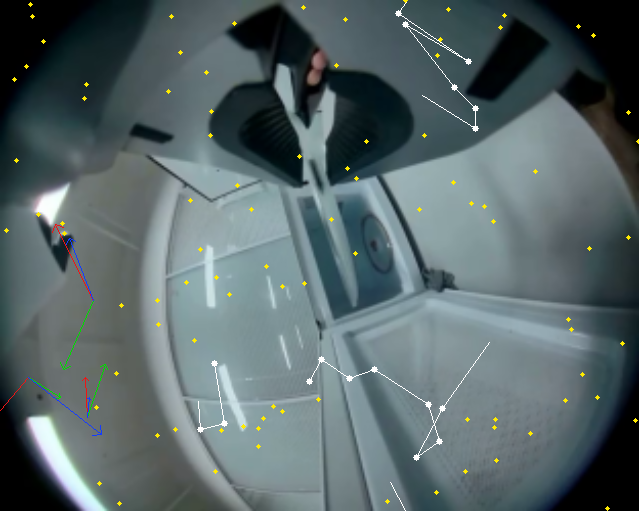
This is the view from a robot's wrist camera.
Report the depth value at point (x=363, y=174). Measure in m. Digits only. 0.087
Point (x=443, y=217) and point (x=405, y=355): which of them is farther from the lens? point (x=443, y=217)
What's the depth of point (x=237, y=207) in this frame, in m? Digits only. 1.229
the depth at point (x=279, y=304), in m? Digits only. 0.950
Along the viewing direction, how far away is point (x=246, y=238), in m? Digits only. 1.121
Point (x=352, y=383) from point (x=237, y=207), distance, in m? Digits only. 1.462
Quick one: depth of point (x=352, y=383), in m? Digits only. 0.109
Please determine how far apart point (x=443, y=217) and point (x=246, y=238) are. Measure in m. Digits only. 1.197
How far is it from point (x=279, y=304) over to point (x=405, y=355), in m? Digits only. 0.910
